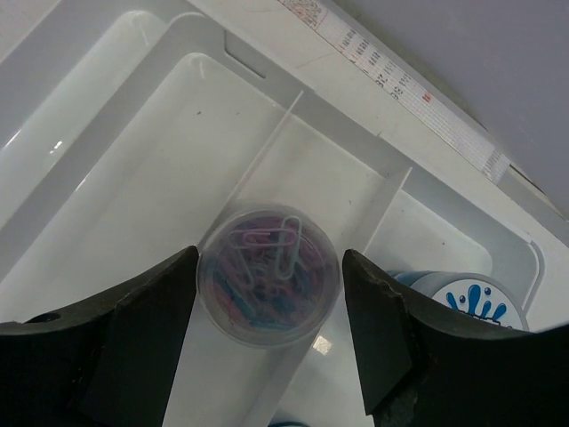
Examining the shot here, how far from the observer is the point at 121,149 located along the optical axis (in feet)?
0.681

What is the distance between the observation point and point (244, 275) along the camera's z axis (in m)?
0.148

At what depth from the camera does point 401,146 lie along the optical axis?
0.202 meters

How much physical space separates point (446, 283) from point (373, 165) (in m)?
0.098

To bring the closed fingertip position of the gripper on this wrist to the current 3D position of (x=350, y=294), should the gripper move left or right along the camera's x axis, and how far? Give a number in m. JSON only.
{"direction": "right", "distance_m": 0.032}

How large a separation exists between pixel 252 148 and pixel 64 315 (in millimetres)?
162

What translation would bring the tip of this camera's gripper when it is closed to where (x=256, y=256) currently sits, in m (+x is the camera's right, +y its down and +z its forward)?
(-0.006, 0.000, -0.001)

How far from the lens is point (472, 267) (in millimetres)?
244

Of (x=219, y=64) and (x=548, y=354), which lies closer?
(x=548, y=354)

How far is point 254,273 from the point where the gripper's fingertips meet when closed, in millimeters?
9

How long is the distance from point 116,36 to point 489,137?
0.287 metres

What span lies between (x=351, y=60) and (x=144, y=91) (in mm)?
154

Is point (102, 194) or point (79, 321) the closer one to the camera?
point (79, 321)

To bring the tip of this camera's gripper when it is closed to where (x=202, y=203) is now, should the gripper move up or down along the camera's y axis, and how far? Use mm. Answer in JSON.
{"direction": "up", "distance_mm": 26}

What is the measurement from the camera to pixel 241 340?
14.5 centimetres

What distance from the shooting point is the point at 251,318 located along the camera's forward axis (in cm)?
14.5

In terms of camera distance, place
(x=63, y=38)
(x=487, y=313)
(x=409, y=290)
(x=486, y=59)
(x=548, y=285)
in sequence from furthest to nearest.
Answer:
(x=548, y=285)
(x=486, y=59)
(x=63, y=38)
(x=487, y=313)
(x=409, y=290)

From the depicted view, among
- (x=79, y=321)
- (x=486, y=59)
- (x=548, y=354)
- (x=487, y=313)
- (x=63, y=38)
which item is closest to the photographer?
(x=548, y=354)

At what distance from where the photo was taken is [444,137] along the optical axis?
10.72 inches

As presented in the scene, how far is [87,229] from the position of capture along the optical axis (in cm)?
19.8

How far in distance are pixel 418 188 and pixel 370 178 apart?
0.104 ft

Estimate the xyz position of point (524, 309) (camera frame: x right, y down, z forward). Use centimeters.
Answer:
(14.4, 5.4, 20.7)

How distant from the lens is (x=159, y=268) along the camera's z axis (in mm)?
118

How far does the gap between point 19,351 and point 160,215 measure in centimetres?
16.1

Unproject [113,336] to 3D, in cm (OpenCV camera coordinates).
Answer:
(-3.9, 2.7, 7.8)

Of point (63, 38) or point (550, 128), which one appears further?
point (550, 128)

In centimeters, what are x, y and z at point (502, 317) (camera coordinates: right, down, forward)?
(10.5, 4.7, 16.6)
